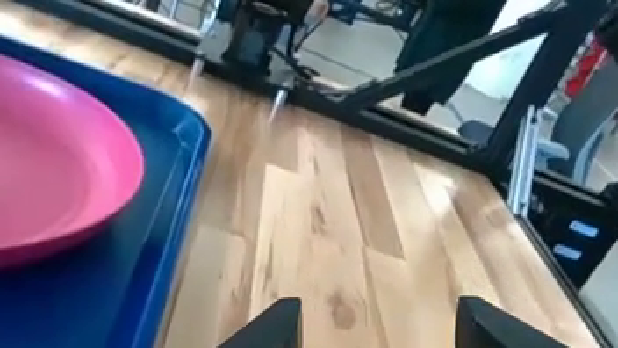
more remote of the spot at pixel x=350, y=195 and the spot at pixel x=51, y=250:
the spot at pixel x=350, y=195
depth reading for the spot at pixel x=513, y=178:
74.2 cm
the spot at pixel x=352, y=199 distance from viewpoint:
56.0 cm
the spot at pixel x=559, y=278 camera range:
57.6 cm
